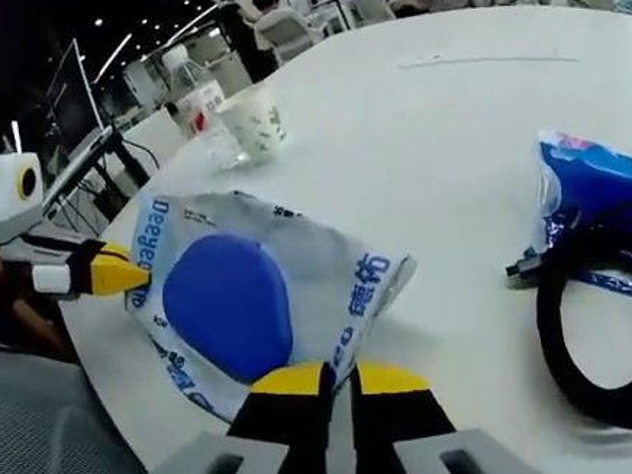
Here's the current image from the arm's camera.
> Estimate the true distance between the spot at <583, 271> and the spot at <213, 257>. Tell me briefly.
It's about 21.2 cm.
> please estimate depth for the spot at <213, 257>
Tell me briefly.
18.0 cm from the camera.
> the camera and the spot at <403, 337> more than 10 cm apart? Return a boolean.
true
> Find the depth of the spot at <305, 65>. Tell me briefly.
I'd say 71.2 cm.
> camera to the spot at <583, 271> distance pls
Tell me briefly.
The depth is 11.4 cm.
